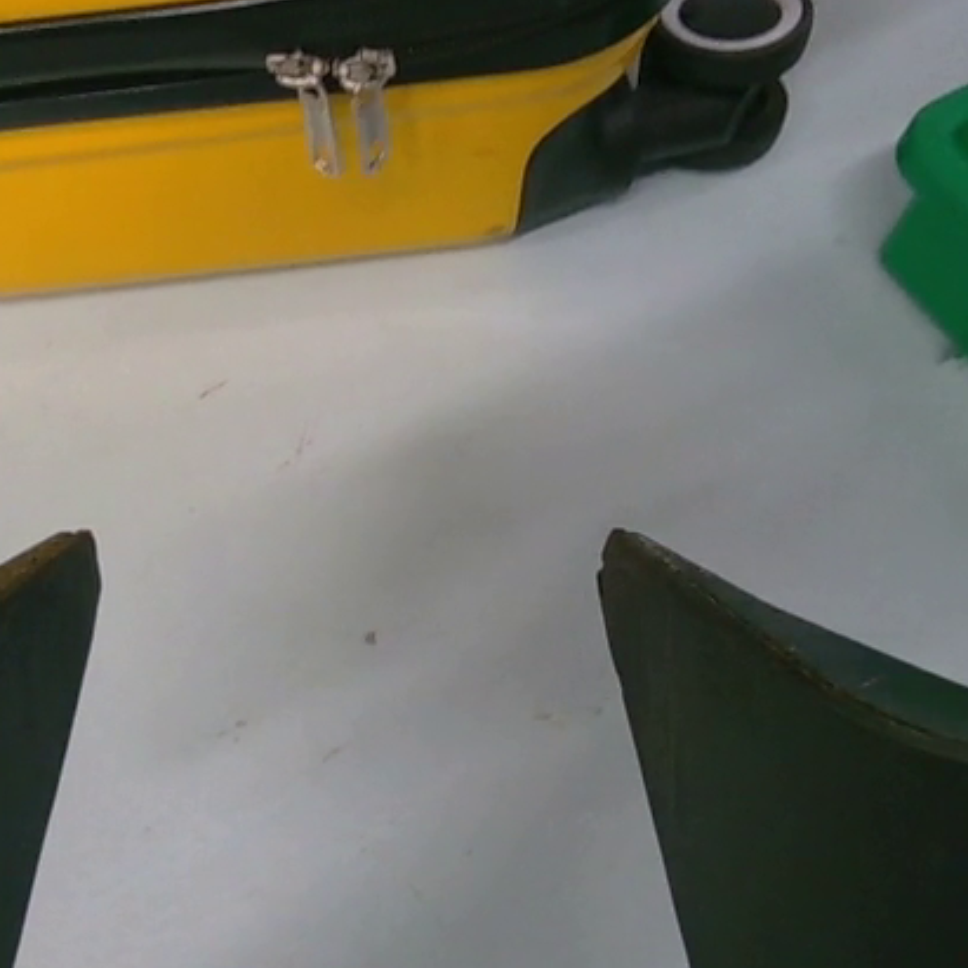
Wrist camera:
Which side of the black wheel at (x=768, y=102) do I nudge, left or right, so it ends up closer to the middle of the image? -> Right
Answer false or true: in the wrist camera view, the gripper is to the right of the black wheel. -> False
